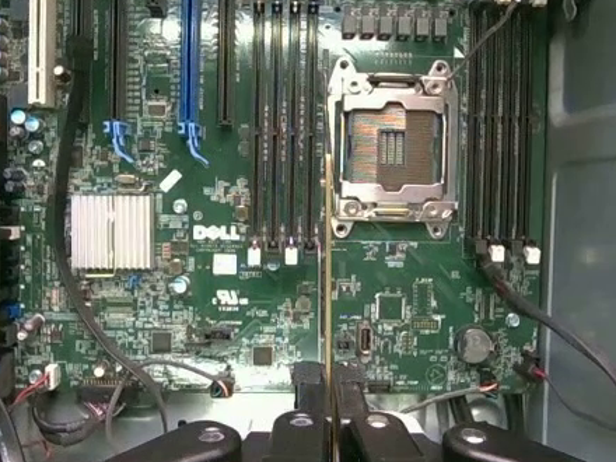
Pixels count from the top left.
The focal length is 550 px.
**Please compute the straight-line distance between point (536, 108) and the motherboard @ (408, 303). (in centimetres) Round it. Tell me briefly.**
Looks like 14cm.

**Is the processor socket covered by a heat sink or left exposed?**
The processor socket is left exposed, with no heat sink over it.

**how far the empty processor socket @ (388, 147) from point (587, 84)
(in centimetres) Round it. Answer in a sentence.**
The distance is about 11cm.

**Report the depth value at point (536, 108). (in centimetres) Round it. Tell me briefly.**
Looks like 32cm.

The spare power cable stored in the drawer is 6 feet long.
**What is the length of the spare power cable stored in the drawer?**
6 feet.

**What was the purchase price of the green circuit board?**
The photo cannot show this.

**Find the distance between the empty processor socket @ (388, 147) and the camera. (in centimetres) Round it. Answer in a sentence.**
I'd estimate 32cm.

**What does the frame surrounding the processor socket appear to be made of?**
The frame appears to be made of metal.

